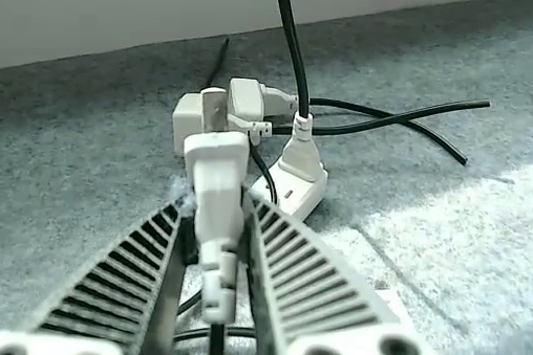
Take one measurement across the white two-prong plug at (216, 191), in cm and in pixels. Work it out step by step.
Actual size ≈ 6.1 cm
Opposite edges: (216, 89), (216, 323)
Size in the image = 323 - 89 = 234 px
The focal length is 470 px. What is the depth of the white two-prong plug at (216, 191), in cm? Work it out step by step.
Depth = focal length × actual size / size in the image = 470 × 6.1 / 234 = 12.3 cm
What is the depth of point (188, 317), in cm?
21.1
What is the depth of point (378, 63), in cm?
43.2
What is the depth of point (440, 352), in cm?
20.2
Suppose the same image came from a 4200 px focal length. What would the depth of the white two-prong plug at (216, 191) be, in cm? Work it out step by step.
Depth = focal length × actual size / size in the image = 4200 × 6.1 / 234 = 109.5 cm
